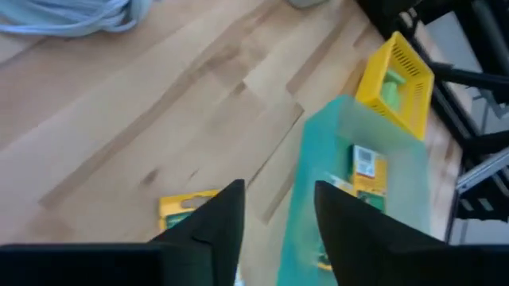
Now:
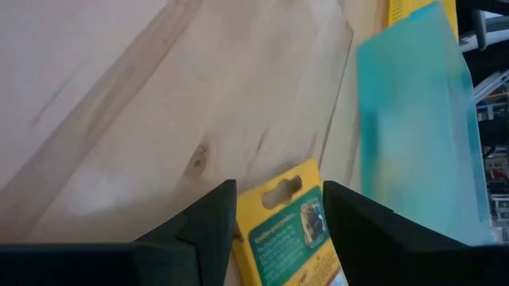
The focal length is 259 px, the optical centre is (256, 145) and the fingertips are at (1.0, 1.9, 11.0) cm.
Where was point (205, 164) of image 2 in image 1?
[152, 181]
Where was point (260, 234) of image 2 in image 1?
[174, 218]
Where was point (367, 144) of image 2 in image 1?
[298, 188]
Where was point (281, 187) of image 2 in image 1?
[197, 199]
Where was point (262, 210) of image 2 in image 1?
[178, 208]
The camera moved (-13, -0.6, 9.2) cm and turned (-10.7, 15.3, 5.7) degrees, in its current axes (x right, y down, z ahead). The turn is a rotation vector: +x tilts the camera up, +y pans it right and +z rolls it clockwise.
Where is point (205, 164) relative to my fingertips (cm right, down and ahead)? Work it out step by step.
In image 1: (152, 181)
Lens distortion: small
Corrected for the turn = (152, 181) rotated by (10.7, -15.3, -5.7) degrees = (64, 149)
Parallax in x = 64 - 205 = -141 px
Pixels from centre = 64 - 256 = -192 px
Depth = (focal length * move right - pixels from centre * move ahead) / parallax = (259 * (-13) - (-192) * 9.2) / (-141) = (-3367 - (-1766.4)) / (-141) = -1600.6 / (-141) = 11.4 cm
Right of the camera = (x - centre x) * depth / focal length = (205 - 256) * 11.4 / 259 = -2.2 cm
Down from the camera = (y - centre y) * depth / focal length = (164 - 145) * 11.4 / 259 = 0.8 cm
From the fingertips = (right, down, depth) - fingertips = (-2.2, 0.8, 11.4) - (1.0, 1.9, 11.0) = (-3.2, -1.1, 0.4) cm
Would the fingertips close on that exact spot? maybe
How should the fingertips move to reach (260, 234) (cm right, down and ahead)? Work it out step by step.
In image 1: (174, 218)
Lens distortion: small
Corrected for the turn = (174, 218) rotated by (10.7, -15.3, -5.7) degrees = (100, 186)
Parallax in x = 100 - 260 = -160 px
Pixels from centre = 100 - 256 = -156 px
Depth = (focal length * move right - pixels from centre * move ahead) / parallax = (259 * (-13) - (-156) * 9.2) / (-160) = (-3367 - (-1435.2)) / (-160) = -1931.8 / (-160) = 12.1 cm
Right of the camera = (x - centre x) * depth / focal length = (260 - 256) * 12.1 / 259 = 0.2 cm
Down from the camera = (y - centre y) * depth / focal length = (234 - 145) * 12.1 / 259 = 4.2 cm
From the fingertips = (right, down, depth) - fingertips = (0.2, 4.2, 12.1) - (1.0, 1.9, 11.0) = (-0.8, 2.3, 1.1) cm
Would the fingertips close on that exact spot? no
